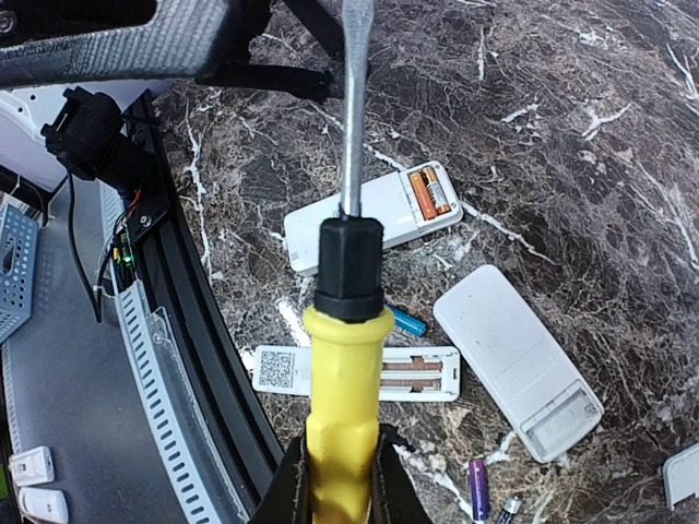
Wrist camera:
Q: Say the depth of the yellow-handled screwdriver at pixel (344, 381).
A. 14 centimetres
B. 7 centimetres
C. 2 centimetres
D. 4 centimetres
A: B
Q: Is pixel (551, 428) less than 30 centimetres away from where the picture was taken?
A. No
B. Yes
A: B
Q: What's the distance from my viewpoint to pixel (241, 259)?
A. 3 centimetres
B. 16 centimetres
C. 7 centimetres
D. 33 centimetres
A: D
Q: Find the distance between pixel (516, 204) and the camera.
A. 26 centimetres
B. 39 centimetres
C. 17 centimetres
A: A
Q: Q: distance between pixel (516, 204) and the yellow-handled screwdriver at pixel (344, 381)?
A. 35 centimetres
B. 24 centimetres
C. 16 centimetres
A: B
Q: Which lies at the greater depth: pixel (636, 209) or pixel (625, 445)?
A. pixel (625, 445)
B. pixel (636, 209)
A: B
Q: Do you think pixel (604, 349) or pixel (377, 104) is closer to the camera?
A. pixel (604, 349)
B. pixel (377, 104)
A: A
